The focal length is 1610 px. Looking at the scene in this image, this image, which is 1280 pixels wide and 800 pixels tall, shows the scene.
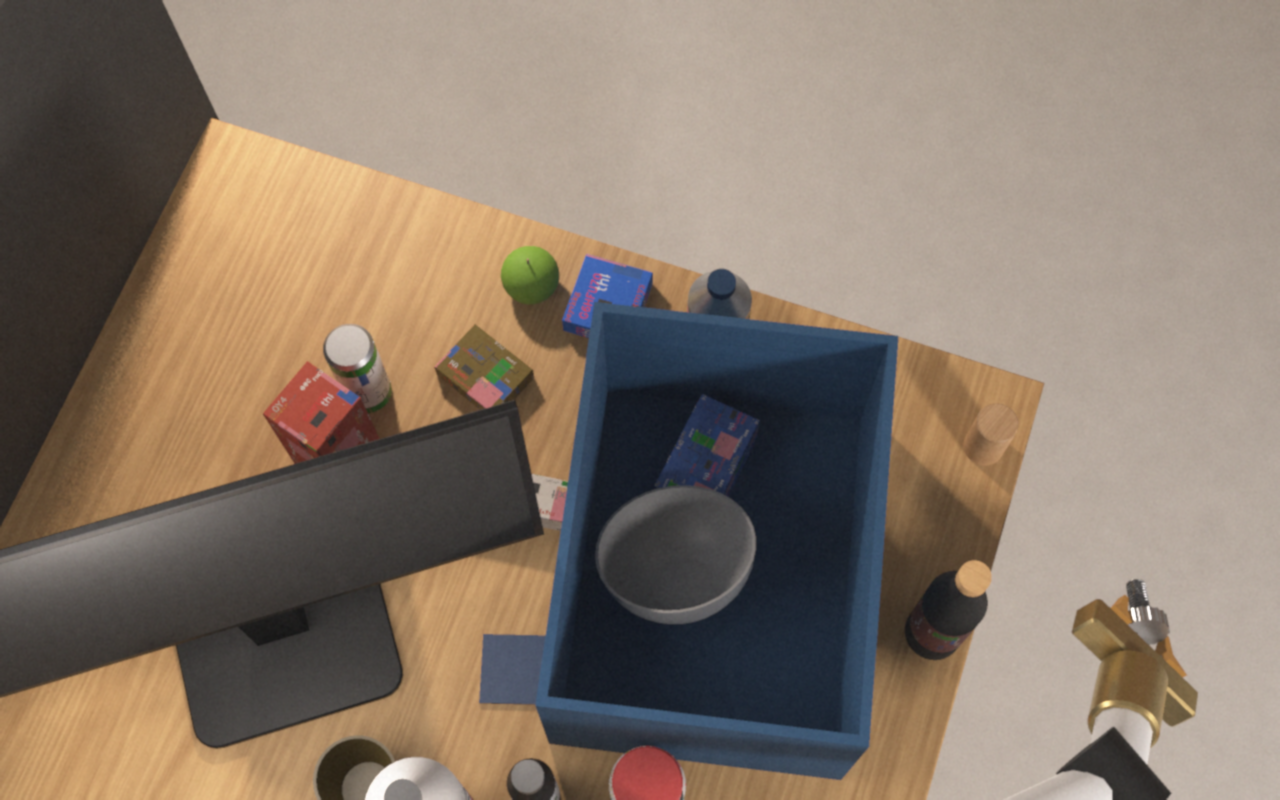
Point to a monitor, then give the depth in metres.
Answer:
(269, 574), 1.442 metres

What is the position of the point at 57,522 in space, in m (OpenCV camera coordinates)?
(-0.628, 0.132, 1.734)

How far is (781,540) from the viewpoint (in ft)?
5.649

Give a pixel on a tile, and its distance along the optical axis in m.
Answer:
(510, 668), 1.673 m

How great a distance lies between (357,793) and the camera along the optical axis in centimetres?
162.8

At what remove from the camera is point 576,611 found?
1693mm

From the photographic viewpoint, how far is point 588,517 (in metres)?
1.712

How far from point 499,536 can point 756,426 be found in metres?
0.313

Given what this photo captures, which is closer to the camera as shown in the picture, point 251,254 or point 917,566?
point 917,566

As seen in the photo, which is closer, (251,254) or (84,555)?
(84,555)

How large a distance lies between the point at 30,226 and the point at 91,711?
19.68 inches

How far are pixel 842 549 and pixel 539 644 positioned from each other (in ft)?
1.107

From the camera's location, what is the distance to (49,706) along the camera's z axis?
1664 millimetres

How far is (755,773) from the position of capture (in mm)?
1638

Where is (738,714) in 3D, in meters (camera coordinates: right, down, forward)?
(0.101, 0.324, 1.656)

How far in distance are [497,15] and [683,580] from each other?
1.545 m

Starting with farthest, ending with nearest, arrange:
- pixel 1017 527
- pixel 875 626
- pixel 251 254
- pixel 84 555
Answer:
1. pixel 1017 527
2. pixel 251 254
3. pixel 875 626
4. pixel 84 555

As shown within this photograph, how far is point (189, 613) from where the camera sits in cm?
147.3

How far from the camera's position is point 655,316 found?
1.579 metres
